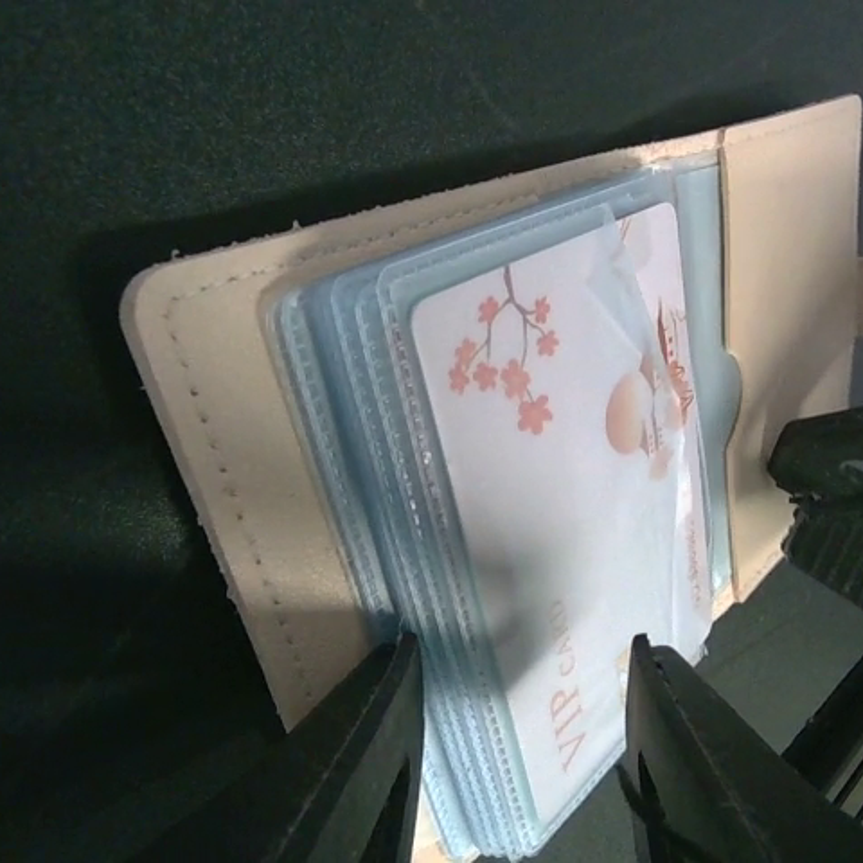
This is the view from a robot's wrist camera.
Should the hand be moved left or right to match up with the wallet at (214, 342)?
Left.

